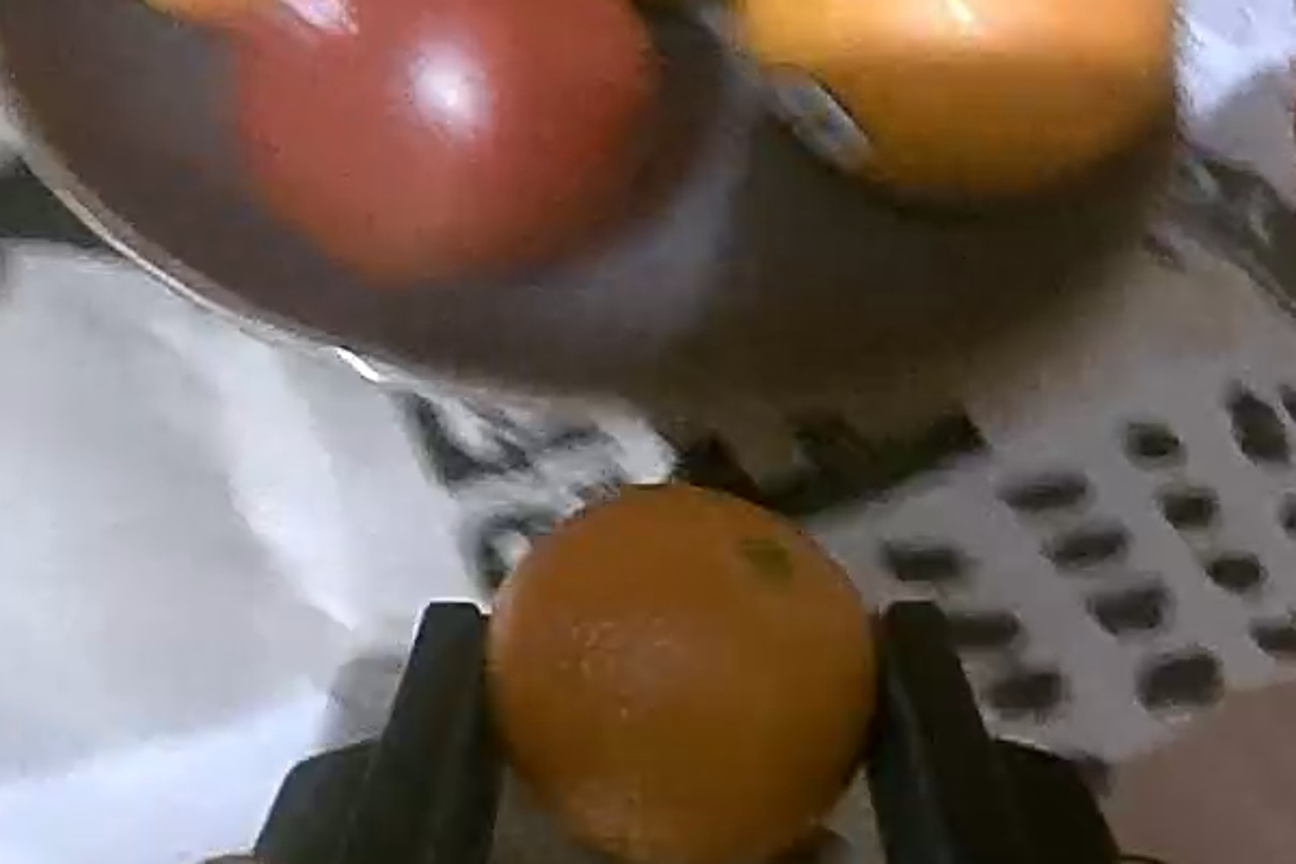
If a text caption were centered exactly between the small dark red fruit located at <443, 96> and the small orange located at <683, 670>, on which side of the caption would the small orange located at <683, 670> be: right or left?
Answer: Right.
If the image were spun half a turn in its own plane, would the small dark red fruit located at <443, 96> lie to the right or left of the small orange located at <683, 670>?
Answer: Right.
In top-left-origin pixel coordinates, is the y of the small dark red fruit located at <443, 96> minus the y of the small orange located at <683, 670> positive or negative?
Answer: Negative.
